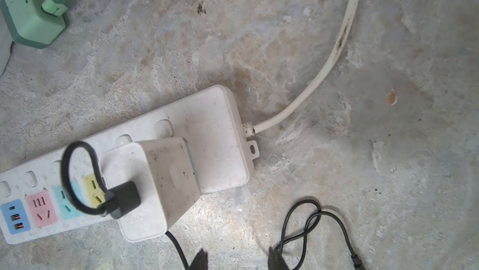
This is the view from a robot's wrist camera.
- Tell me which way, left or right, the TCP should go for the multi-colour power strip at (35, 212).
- left
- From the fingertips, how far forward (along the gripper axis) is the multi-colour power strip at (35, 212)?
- 10.2 cm
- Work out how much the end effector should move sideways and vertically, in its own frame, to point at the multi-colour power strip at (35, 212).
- left by 22.7 cm, down by 7.1 cm
